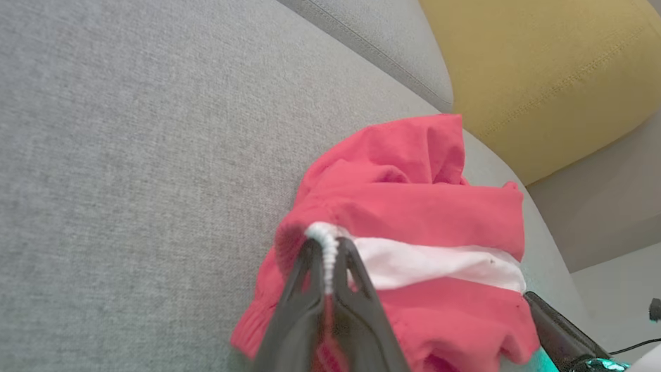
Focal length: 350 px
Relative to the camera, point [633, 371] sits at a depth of 202 millimetres.
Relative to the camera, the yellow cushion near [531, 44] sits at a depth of 689 millimetres.
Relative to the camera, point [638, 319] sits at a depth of 830 millimetres.
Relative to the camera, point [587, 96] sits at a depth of 644 millimetres.
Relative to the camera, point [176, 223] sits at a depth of 133 millimetres.
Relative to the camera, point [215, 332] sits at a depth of 122 millimetres.
